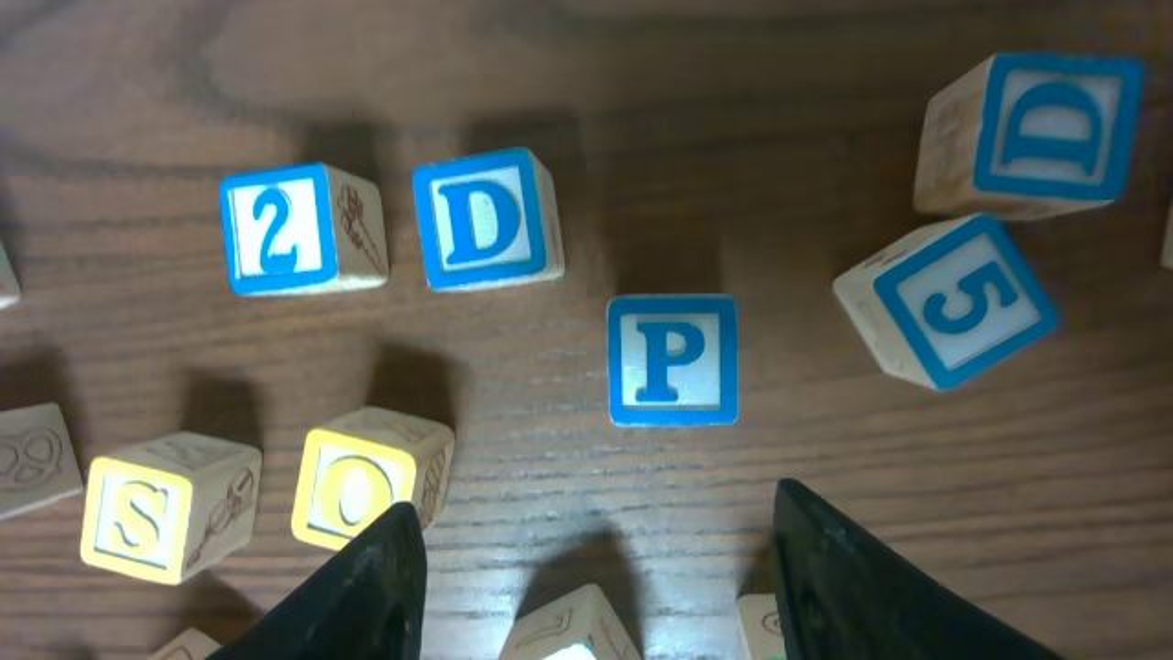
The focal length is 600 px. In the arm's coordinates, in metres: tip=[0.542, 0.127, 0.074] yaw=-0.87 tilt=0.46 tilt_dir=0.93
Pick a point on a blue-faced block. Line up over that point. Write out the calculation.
Blue-faced block: pixel (669, 330)
Going straight down, the gripper lands at: (611, 452)
Offset right in the image ≈ 0.016 m
Offset up in the image ≈ 0.035 m
Image right, in the arm's axes = (cos(yaw), sin(yaw)) = (cos(-0.87), sin(-0.87)) = (0.645, -0.764)
Image up, in the arm's axes = (-sin(yaw), cos(yaw)) = (0.764, 0.645)
Move = offset right * image right + offset up * image up = 0.016 * (0.645, -0.764) + 0.035 * (0.764, 0.645) = (0.037, 0.010) m
Goal = tip + move = (0.542, 0.127) + (0.037, 0.010) = (0.579, 0.137) m
Distance to move = sqrt(0.037^2 + 0.010^2) = 0.038 m
Lined up before moving (within 0.02 m)? 0.038 >= 0.02, so no
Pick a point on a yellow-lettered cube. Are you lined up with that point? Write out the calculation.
Yellow-lettered cube: pixel (376, 459)
Going straight down, the gripper lands at: (611, 452)
Offset right in the image ≈ -0.056 m
Offset up in the image ≈ 0.002 m
Image right, in the arm's axes = (cos(yaw), sin(yaw)) = (cos(-0.87), sin(-0.87)) = (0.645, -0.764)
Image up, in the arm's axes = (-sin(yaw), cos(yaw)) = (0.764, 0.645)
Move = offset right * image right + offset up * image up = -0.056 * (0.645, -0.764) + 0.002 * (0.764, 0.645) = (-0.035, 0.044) m
Goal = tip + move = (0.542, 0.127) + (-0.035, 0.044) = (0.507, 0.171) m
Distance to move = sqrt((-0.035)^2 + 0.044^2) = 0.056 m
Lined up (within 0.02 m)? 0.056 >= 0.02, so no
